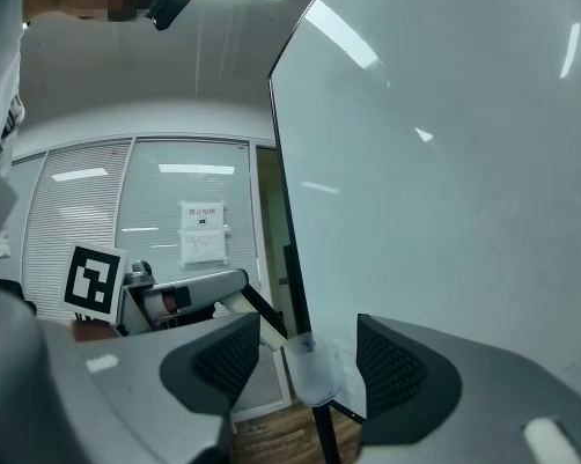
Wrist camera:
The spot at column 163, row 201 is how far from the camera (centimetres)? A rough figure will do. Answer in a sentence.
It's about 118 cm away.
The spot at column 270, row 273 is how far from the camera (centimetres)? A rough figure will do. Answer in a sentence.
It's about 135 cm away.
The spot at column 272, row 149 is how far from the camera (centimetres)? A rough figure will do. Answer in a sentence.
It's about 168 cm away.
The spot at column 240, row 145 is how far from the camera (centimetres)? A rough figure will do. Answer in a sentence.
It's about 154 cm away.
The spot at column 233, row 238 is how far from the camera (centimetres)? A rough figure will do. Answer in a sentence.
It's about 130 cm away.
